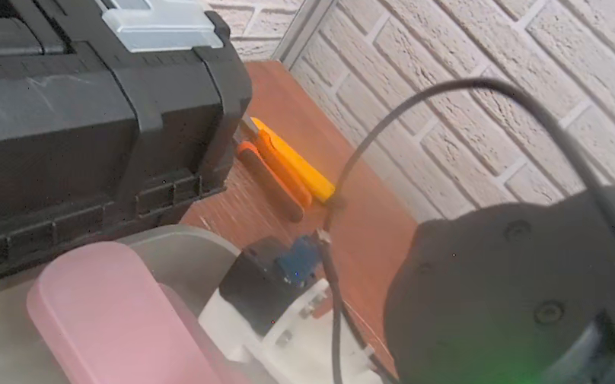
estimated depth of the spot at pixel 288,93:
30.2 inches
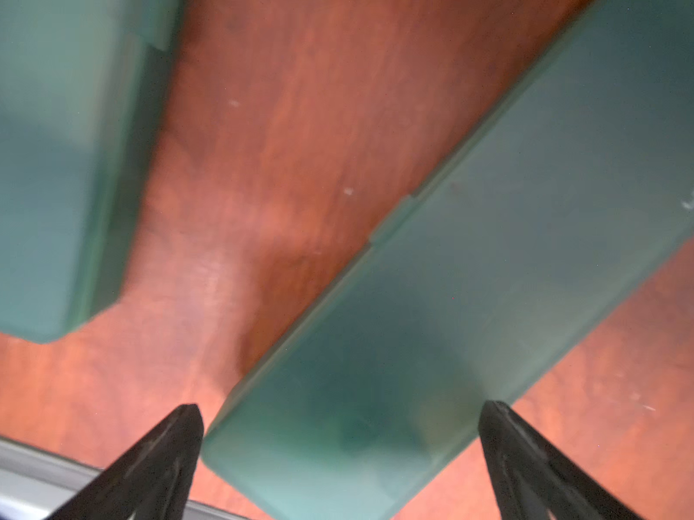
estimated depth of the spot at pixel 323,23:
3.8 inches
